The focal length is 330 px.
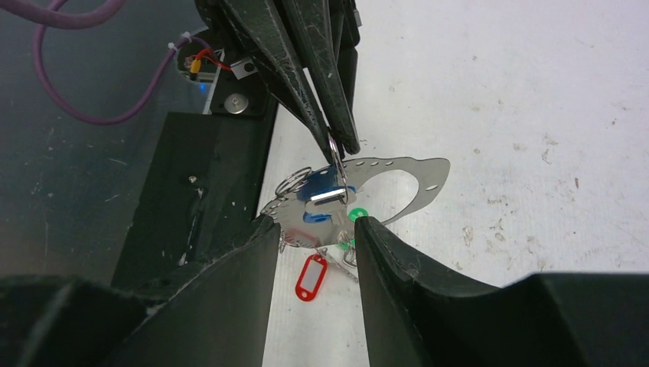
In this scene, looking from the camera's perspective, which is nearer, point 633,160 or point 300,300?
point 300,300

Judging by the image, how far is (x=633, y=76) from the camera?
0.408 m

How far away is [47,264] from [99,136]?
0.159m

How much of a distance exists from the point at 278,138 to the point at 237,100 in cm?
7.2

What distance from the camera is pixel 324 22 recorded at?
0.133 m

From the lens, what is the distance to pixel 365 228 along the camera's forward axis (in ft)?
0.408

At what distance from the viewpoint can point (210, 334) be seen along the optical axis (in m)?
0.057

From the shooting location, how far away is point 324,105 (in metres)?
0.138

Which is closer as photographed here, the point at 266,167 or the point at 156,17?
the point at 266,167

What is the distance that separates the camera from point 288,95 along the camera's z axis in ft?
0.560

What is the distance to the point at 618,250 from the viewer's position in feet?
1.091

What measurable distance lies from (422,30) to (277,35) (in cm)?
38.4

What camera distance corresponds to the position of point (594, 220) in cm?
34.5

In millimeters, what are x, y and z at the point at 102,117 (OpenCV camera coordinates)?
(-283, -84, 423)

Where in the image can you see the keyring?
(311, 278)

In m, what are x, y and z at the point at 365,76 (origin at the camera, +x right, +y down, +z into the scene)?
(0.056, -0.136, 0.427)

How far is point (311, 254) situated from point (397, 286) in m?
0.278

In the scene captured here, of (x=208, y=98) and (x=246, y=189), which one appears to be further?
(x=208, y=98)
